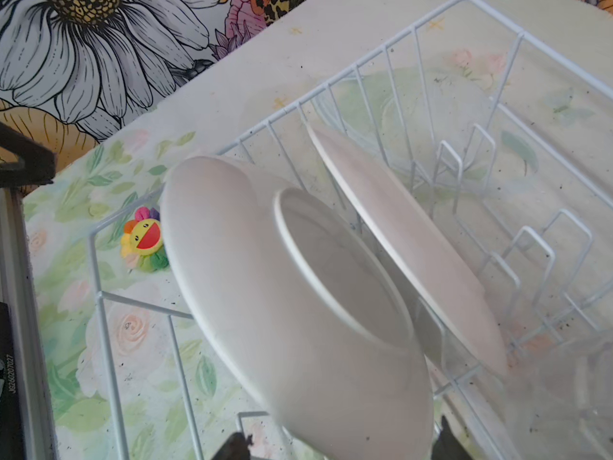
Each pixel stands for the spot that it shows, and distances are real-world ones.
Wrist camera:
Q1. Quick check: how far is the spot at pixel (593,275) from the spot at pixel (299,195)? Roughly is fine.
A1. Around 24 centimetres.

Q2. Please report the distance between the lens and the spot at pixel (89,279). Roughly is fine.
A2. Maybe 40 centimetres.

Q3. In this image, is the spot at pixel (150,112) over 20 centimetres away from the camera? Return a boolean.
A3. true

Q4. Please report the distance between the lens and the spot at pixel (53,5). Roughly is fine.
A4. Looks like 47 centimetres.

